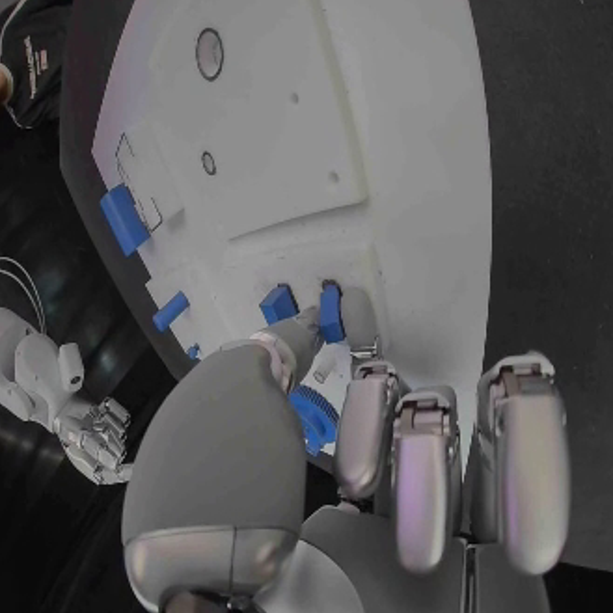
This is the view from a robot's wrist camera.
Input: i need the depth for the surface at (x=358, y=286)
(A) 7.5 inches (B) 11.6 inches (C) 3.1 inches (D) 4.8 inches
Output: (D) 4.8 inches
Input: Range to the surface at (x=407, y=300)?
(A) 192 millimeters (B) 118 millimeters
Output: (B) 118 millimeters
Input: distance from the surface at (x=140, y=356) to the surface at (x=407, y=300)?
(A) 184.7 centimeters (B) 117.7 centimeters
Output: (B) 117.7 centimeters
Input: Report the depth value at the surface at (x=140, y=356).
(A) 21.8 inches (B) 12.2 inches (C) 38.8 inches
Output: (C) 38.8 inches
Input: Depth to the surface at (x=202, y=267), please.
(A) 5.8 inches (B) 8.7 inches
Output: (B) 8.7 inches
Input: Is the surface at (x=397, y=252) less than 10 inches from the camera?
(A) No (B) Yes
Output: (B) Yes
